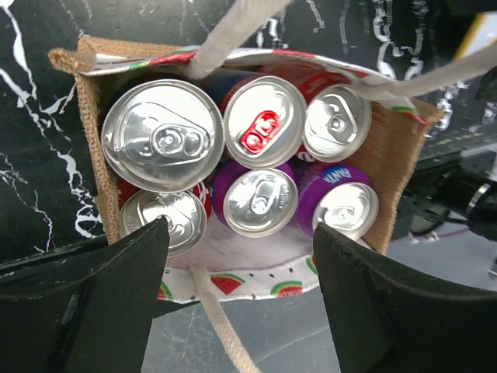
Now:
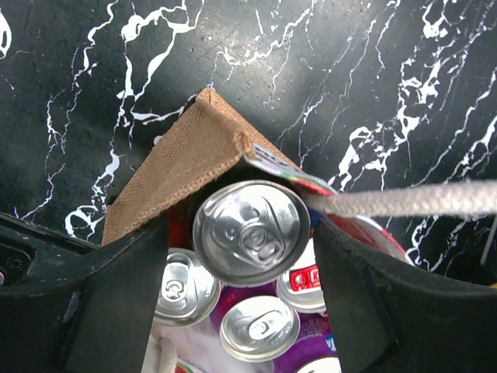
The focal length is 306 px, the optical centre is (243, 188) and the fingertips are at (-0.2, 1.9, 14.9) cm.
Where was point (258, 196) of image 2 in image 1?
[144, 104]
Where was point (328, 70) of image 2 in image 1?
out of view
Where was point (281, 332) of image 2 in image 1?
[281, 194]
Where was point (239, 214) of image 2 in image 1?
[140, 131]
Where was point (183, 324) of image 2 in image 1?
[195, 242]
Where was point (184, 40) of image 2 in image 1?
[21, 9]
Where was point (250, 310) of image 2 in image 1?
[242, 194]
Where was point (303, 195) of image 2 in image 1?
[180, 72]
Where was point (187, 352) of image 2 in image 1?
[223, 263]
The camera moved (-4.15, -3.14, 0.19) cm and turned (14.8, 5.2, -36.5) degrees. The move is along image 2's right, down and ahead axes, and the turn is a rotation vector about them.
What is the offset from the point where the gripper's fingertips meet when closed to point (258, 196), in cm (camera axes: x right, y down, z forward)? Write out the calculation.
In image 1: (144, 104)
Lens distortion: small
Corrected for the turn = (144, 104) rotated by (-14.8, -5.2, 36.5) degrees = (165, 130)
Parallax in x = 165 − 258 = -93 px
Pixels from centre = 165 − 243 = -78 px
Depth = (focal length × move right − pixels from centre × move ahead) ÷ parallax = (306 × (-4.15) − (-78) × 0.19) ÷ (-93) = (-1269.9 − (-14.82)) ÷ (-93) = -1255.08 ÷ (-93) = 13.5 cm
Right of the camera = (x − centre x) × depth ÷ focal length = (258 − 243) × 13.5 ÷ 306 = 0.7 cm
Down from the camera = (y − centre y) × depth ÷ focal length = (196 − 188) × 13.5 ÷ 306 = 0.4 cm
From the fingertips = (right, down, depth) − fingertips = (0.7, 0.4, 13.5) − (-0.2, 1.9, 14.9) = (0.9, -1.5, -1.4) cm
Between the fingers? no
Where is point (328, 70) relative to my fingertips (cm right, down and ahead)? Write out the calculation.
In image 1: out of view, so can't triangulate
Depth by eye ≈ 26.3 cm
Right of the camera = (x − centre x) × depth ÷ focal length = (328 − 243) × 26.3 ÷ 306 = 7.3 cm
Down from the camera = (y − centre y) × depth ÷ focal length = (70 − 188) × 26.3 ÷ 306 = -10.1 cm
From the fingertips = (right, down, depth) − fingertips = (7.3, -10.1, 26.3) − (-0.2, 1.9, 14.9) = (7.5, -12.0, 11.4) cm
Between the fingers? no
